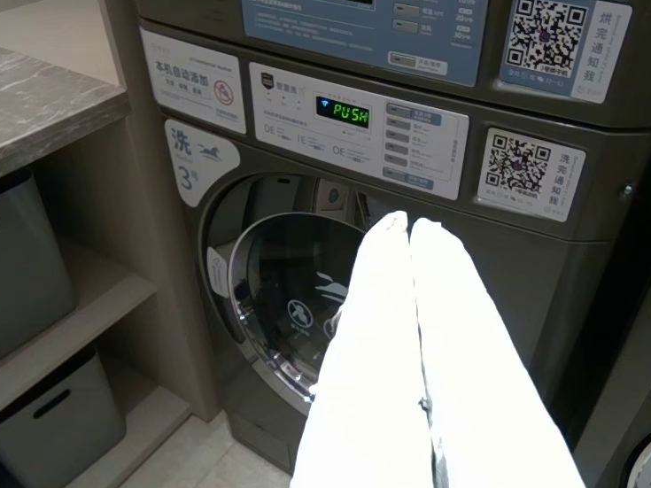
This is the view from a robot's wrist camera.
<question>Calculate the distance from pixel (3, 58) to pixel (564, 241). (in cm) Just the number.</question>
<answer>94.3</answer>
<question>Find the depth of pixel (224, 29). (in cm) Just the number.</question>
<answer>70.1</answer>
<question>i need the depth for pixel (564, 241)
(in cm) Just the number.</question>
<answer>62.4</answer>
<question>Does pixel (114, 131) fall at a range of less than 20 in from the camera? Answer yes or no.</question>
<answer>No</answer>
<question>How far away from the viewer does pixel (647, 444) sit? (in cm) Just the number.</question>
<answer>70.5</answer>
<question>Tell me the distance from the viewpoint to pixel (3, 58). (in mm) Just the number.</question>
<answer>1017</answer>
